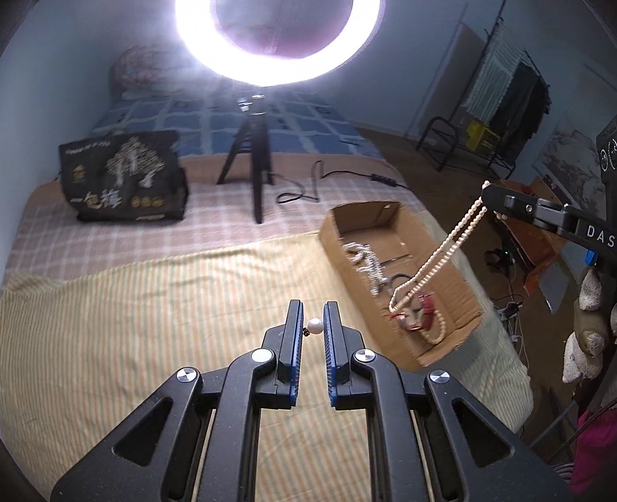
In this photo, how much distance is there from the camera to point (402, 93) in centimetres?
161.8

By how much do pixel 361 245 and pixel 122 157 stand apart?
0.407 meters

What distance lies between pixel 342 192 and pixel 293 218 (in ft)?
0.486

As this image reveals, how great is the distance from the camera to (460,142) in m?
1.652

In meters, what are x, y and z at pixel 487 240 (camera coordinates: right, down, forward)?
(1.125, -0.061, 1.237)

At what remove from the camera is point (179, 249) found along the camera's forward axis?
0.324 metres

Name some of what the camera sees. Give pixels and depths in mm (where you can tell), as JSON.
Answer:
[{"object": "bead necklace", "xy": [445, 250]}, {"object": "cardboard box", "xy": [461, 289], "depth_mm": 341}, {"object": "single pearl", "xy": [315, 326], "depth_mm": 119}]

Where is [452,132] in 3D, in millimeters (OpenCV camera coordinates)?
(1370, -1112, 1824)

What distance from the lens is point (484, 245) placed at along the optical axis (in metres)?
1.189

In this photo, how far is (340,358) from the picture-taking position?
3.16 inches

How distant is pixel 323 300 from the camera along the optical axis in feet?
1.090

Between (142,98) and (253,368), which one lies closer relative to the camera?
(253,368)

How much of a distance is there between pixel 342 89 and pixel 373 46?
43.1cm

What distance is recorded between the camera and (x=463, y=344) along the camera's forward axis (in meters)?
0.335

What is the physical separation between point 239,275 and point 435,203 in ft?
4.470

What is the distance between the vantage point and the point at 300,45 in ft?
0.777

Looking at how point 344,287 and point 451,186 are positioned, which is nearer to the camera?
point 344,287

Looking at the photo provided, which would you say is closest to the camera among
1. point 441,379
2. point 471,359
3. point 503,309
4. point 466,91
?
point 441,379
